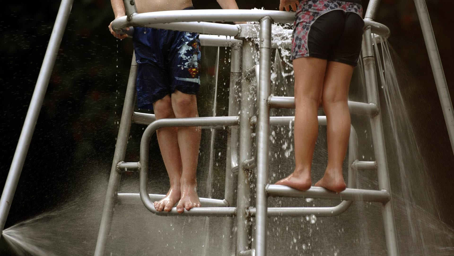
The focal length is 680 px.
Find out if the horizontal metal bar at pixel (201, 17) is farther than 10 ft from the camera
nope
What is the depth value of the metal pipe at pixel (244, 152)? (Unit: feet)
9.7 ft
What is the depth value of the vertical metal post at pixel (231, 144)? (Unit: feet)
11.0 ft
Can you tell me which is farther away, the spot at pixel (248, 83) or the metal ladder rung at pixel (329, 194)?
the spot at pixel (248, 83)
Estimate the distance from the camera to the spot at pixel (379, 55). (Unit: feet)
10.1 ft
